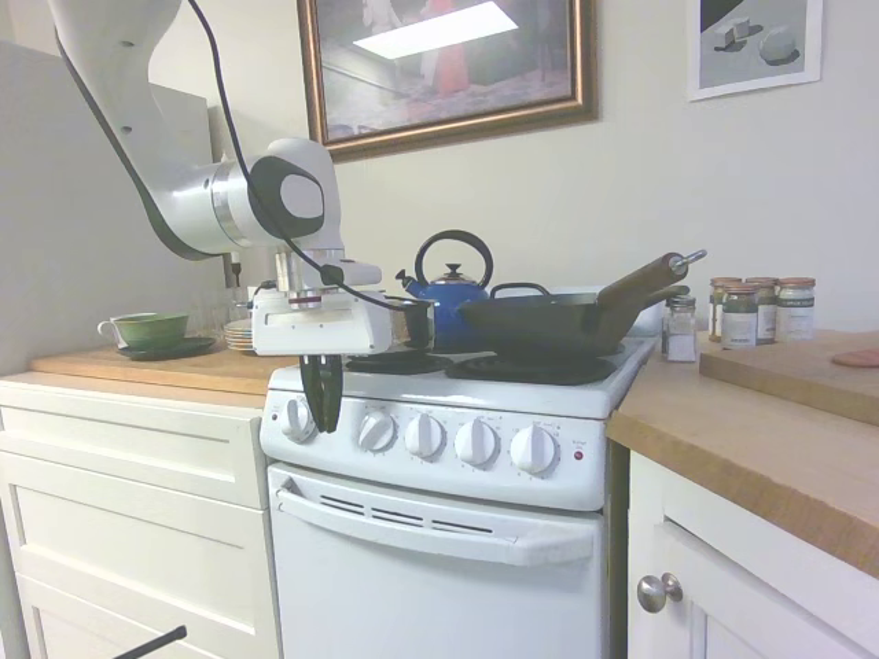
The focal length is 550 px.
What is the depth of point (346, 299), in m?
0.623
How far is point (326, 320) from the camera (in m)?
0.652
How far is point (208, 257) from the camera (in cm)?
61.6
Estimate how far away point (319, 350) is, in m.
0.660
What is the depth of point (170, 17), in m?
0.458
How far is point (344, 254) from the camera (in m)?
0.665
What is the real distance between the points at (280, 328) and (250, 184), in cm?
20.8
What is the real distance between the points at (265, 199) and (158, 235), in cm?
14.2
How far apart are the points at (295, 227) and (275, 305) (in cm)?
15.2
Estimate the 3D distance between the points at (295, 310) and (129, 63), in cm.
30.2
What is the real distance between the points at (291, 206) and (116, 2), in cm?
21.2
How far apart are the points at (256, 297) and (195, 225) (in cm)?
16.9
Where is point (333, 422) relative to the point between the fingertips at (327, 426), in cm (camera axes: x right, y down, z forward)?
0.8, -0.6, -0.7
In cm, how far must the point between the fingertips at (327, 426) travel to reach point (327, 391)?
5.0
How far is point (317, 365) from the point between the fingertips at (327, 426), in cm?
8.0
